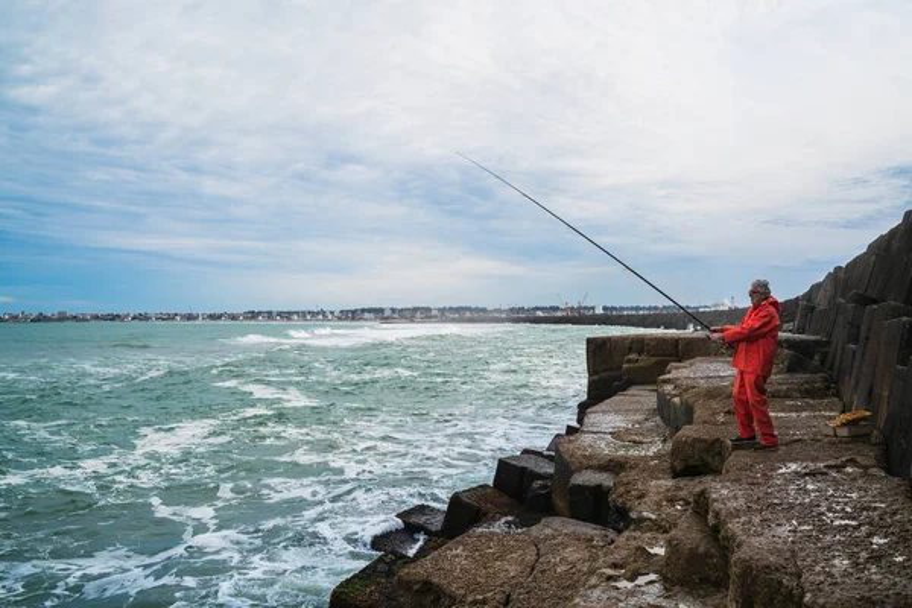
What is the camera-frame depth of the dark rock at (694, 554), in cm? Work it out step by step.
Edges: (693, 511), (693, 588)
Physical size parallel to the image plane ~ 33.1 cm
Apparent size = 588 - 511 = 77 px
Focal length ~ 590 px
Depth = focal length * physical size / apparent size = 590 * 33.1 / 77 = 253.6 cm
